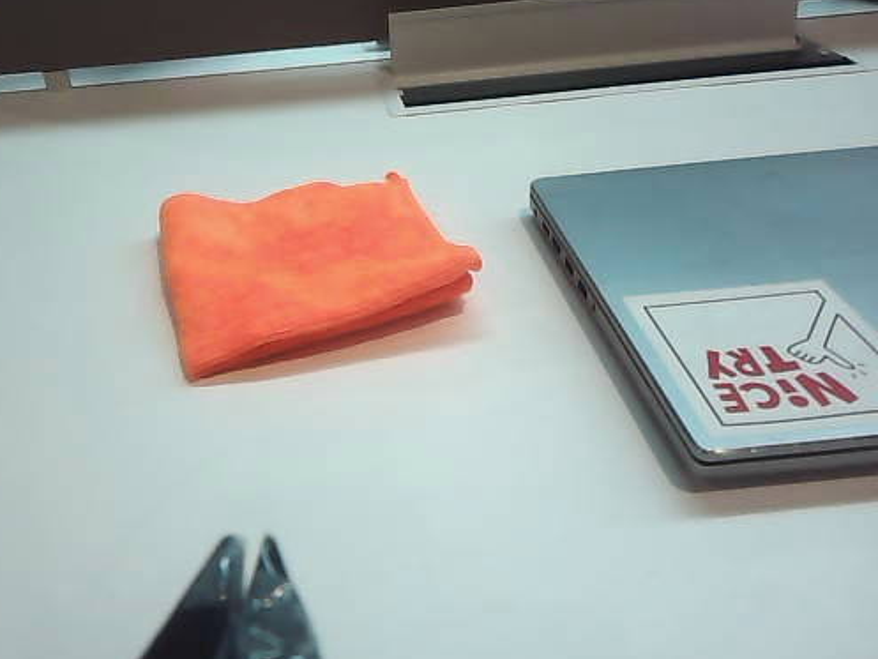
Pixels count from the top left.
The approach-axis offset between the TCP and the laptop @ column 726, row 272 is 0.26 meters.
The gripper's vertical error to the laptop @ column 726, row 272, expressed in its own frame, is 0.12 meters down.
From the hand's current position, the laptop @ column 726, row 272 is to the right.
